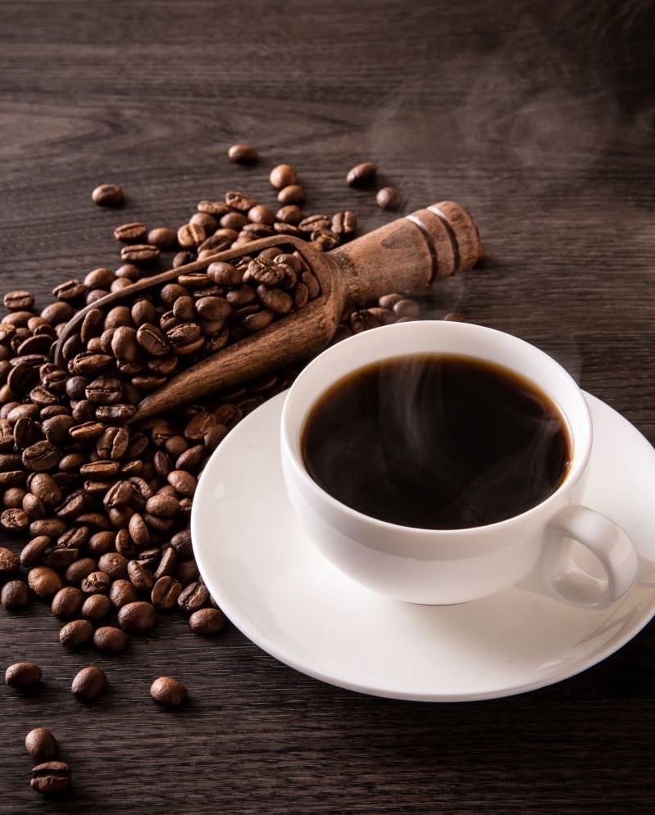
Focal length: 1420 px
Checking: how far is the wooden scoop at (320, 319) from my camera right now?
About 52.9 centimetres.
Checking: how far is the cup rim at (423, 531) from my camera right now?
About 37.7 centimetres.
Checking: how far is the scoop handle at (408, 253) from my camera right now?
About 55.4 centimetres.
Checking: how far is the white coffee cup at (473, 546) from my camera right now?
About 37.8 centimetres.
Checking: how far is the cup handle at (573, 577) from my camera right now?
About 39.8 centimetres.
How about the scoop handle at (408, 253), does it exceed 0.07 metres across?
No.
